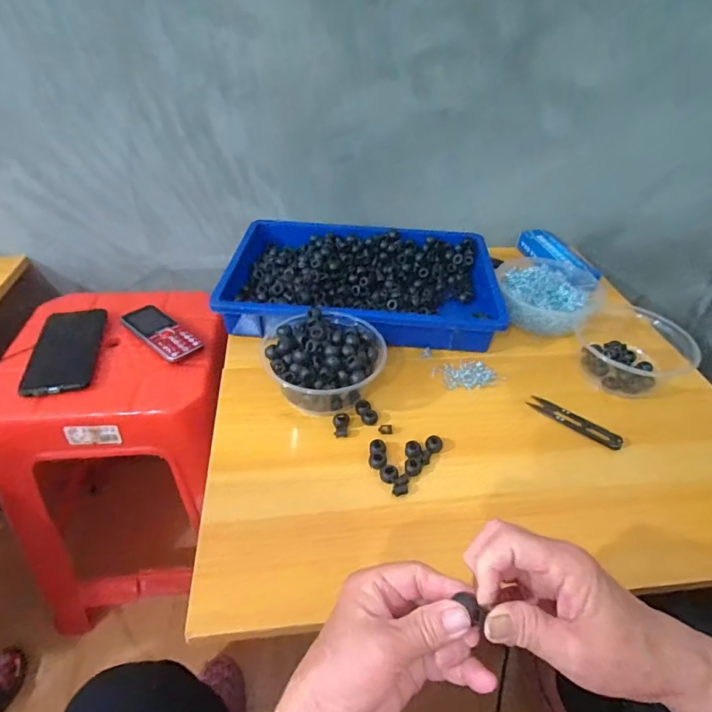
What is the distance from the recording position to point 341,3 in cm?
58.5

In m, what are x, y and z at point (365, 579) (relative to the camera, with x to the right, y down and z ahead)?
(0.006, 0.138, 0.291)

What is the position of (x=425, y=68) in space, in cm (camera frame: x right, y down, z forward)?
(9.7, -39.9, 65.3)

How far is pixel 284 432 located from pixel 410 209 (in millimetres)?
454

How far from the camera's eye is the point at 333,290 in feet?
2.139

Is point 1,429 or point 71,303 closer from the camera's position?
point 1,429

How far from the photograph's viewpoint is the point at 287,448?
1.605ft

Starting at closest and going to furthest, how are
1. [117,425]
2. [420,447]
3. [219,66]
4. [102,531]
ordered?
[420,447] → [117,425] → [219,66] → [102,531]

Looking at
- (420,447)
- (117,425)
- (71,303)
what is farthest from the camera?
(71,303)

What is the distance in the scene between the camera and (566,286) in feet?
2.233

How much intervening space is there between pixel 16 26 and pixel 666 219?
1.045m

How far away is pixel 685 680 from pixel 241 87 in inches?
29.29

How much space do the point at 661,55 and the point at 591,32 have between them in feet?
0.406

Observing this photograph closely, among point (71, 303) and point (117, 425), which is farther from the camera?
point (71, 303)

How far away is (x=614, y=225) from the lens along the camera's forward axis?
2.884 ft

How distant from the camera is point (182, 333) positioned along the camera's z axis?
2.108ft

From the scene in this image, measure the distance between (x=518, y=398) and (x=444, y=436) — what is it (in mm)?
113

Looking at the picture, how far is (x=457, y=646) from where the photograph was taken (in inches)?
10.43

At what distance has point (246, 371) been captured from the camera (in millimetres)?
568

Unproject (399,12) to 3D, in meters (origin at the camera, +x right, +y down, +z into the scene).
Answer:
(0.056, -0.441, 0.605)

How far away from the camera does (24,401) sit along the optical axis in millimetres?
553

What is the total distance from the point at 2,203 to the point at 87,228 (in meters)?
0.117
